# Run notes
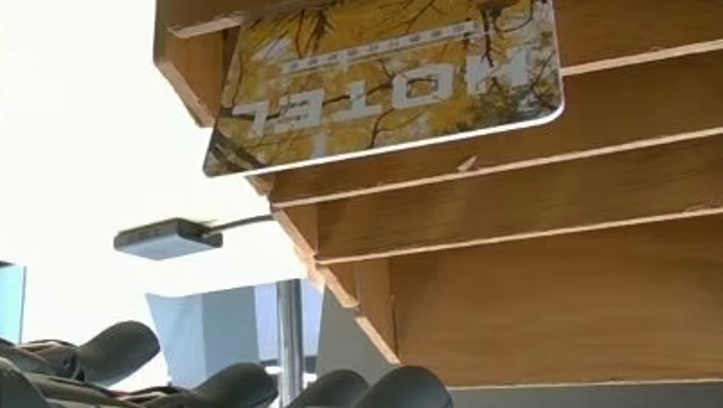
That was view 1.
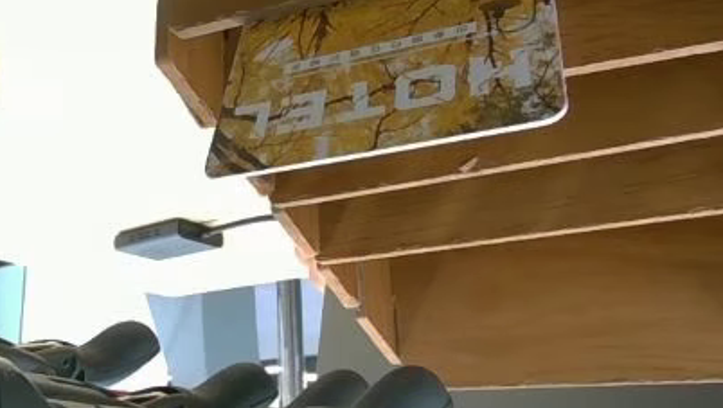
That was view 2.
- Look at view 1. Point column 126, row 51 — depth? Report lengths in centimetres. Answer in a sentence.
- Point column 126, row 51 sits about 32.6 cm away.
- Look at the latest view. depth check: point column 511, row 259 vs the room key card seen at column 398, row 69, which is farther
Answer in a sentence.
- Point column 511, row 259 is the farther one.
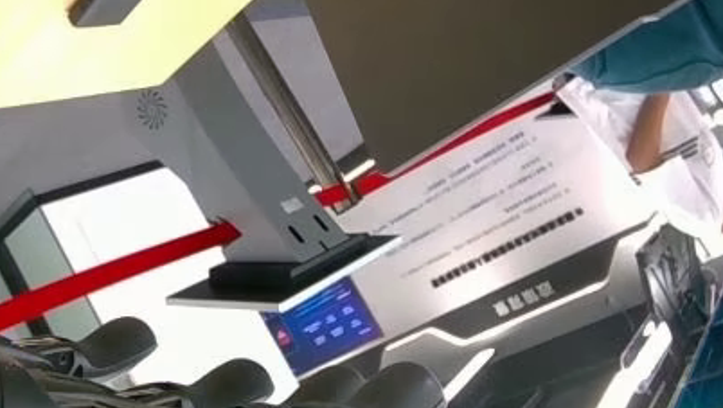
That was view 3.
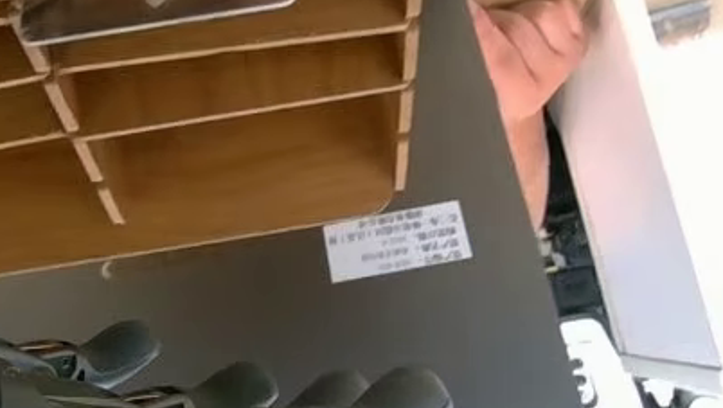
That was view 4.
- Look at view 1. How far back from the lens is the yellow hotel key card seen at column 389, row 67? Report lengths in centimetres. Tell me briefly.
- 12.6 cm from the camera.
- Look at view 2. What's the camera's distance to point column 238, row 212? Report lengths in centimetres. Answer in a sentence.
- Its depth is about 56.8 cm.
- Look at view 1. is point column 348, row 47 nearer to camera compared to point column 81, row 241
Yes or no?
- yes
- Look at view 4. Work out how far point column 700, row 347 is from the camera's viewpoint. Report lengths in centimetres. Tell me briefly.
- 52.3 cm from the camera.
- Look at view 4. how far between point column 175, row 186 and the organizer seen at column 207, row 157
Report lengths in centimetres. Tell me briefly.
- Roughly 1.6 cm.
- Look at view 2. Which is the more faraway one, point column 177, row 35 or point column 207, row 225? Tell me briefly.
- Point column 207, row 225.
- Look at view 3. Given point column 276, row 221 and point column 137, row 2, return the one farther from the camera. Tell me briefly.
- Point column 276, row 221, I'd say.
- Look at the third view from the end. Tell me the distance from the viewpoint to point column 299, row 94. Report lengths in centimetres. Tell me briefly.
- Somewhere near 13.0 cm.
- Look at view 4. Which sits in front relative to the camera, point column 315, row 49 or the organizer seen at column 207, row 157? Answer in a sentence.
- The closer one is point column 315, row 49.
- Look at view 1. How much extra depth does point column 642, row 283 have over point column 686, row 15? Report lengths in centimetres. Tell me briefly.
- 8.6 cm more distance.
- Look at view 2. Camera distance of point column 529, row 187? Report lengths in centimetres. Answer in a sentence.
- I'd estimate 19.7 cm.
